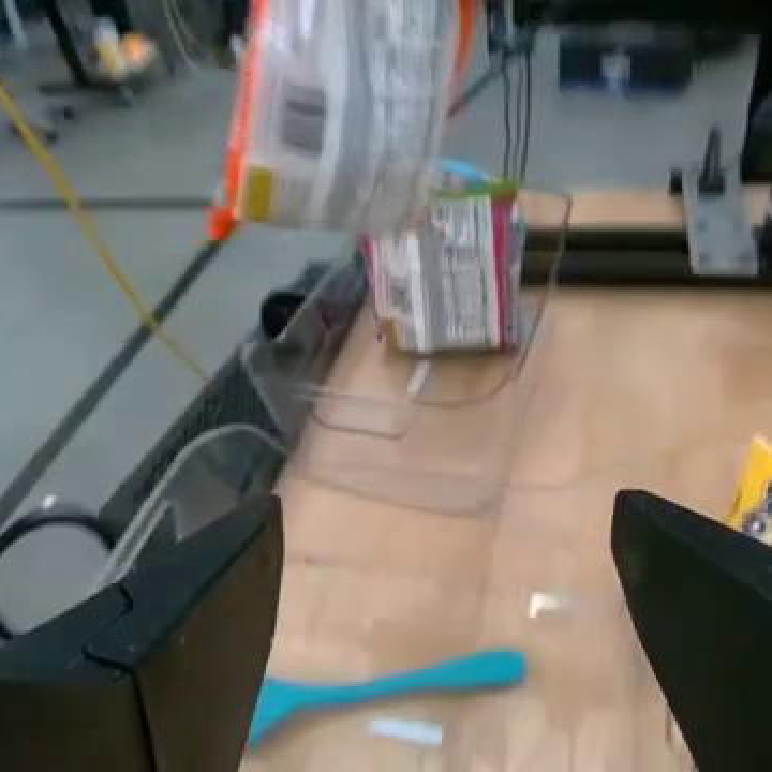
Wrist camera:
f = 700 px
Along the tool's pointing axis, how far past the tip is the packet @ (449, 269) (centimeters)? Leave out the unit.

40.4

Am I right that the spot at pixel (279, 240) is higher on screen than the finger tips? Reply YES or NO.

YES

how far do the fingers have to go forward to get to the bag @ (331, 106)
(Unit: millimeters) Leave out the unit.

230

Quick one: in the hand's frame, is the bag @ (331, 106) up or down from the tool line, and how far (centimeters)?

7.0 up

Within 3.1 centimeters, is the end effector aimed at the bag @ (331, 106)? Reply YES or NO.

NO

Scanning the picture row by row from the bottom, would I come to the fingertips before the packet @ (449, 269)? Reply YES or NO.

YES

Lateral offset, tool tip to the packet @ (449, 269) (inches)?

1.5 right

